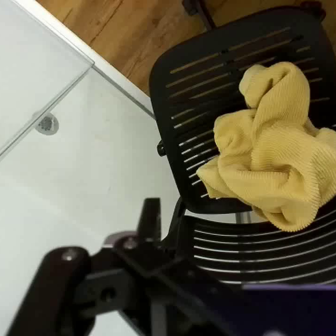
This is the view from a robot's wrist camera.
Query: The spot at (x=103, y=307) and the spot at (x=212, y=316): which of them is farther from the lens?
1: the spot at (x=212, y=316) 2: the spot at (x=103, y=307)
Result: 2: the spot at (x=103, y=307)
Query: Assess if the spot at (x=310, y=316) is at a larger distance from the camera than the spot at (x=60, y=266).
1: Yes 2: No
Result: 2: No
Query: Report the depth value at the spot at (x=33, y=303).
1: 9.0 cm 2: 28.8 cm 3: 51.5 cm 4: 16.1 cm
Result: 1: 9.0 cm
